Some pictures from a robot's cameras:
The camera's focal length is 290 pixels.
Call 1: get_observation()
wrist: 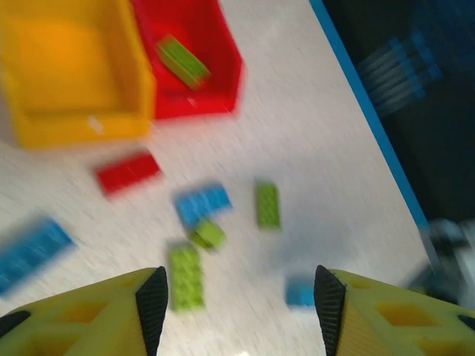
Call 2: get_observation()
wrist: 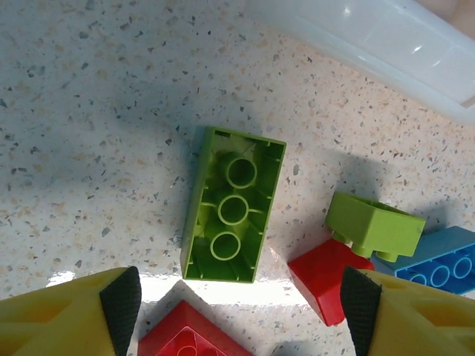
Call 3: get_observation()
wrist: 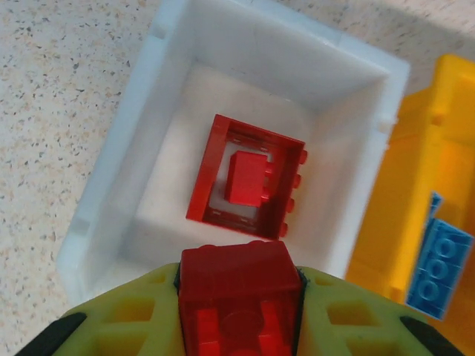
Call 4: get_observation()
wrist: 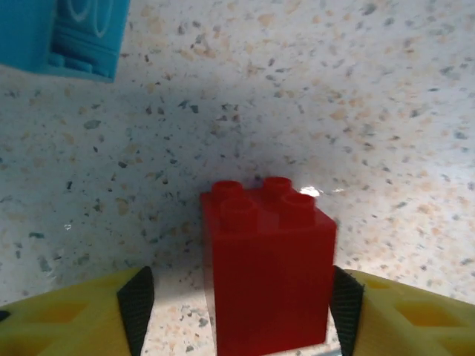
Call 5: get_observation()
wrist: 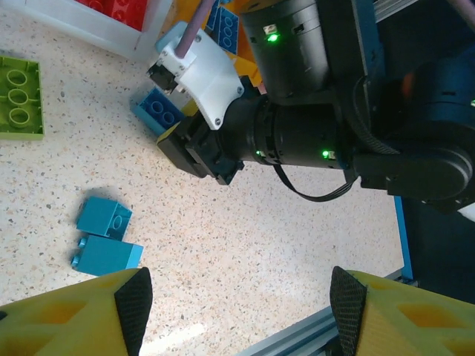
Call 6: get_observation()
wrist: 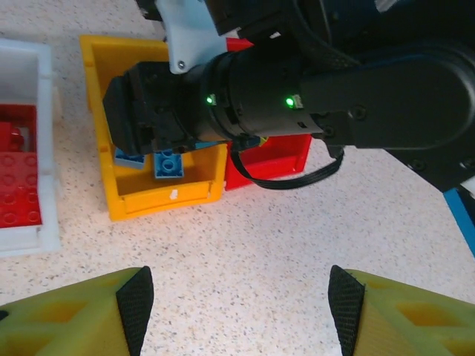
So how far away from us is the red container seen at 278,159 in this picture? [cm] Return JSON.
{"estimate_cm": 36.6}
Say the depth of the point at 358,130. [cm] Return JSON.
{"estimate_cm": 10.9}
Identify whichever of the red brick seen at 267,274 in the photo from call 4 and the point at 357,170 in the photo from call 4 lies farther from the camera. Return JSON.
{"estimate": "point at 357,170 in the photo from call 4"}
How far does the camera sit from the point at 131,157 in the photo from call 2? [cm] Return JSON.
{"estimate_cm": 12.6}
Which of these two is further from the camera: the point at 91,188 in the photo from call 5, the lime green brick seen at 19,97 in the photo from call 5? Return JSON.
{"estimate": "point at 91,188 in the photo from call 5"}
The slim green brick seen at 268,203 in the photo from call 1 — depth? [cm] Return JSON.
{"estimate_cm": 39.6}
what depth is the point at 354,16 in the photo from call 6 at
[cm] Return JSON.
{"estimate_cm": 12.7}
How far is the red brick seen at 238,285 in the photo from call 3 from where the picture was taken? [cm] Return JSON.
{"estimate_cm": 6.8}
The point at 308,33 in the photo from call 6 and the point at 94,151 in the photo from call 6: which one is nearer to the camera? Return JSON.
{"estimate": "point at 308,33 in the photo from call 6"}
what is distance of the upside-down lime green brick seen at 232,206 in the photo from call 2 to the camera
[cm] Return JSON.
{"estimate_cm": 12.5}
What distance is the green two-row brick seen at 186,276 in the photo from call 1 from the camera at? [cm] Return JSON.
{"estimate_cm": 30.1}
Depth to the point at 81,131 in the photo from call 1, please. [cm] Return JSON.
{"estimate_cm": 27.7}
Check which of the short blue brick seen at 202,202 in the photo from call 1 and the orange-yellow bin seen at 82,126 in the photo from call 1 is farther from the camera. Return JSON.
{"estimate": "short blue brick"}
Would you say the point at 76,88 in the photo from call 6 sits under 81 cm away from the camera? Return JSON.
{"estimate": true}
